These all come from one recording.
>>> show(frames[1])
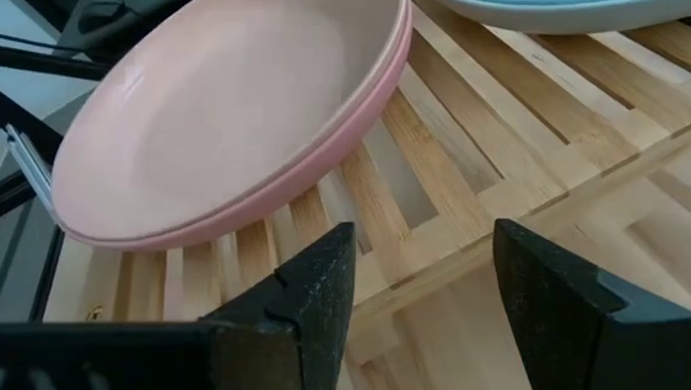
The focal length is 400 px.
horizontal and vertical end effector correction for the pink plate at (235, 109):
Left by 9.1 cm / up by 1.2 cm
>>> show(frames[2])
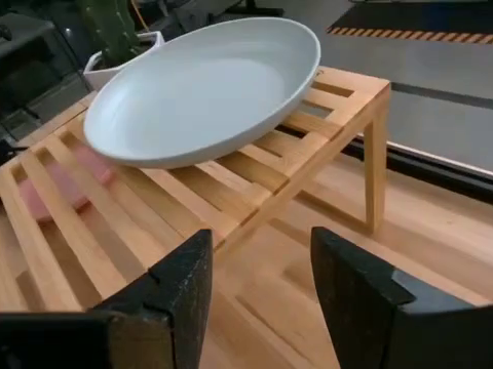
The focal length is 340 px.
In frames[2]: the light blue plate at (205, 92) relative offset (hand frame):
Left by 3.1 cm / up by 3.0 cm / forward by 20.5 cm
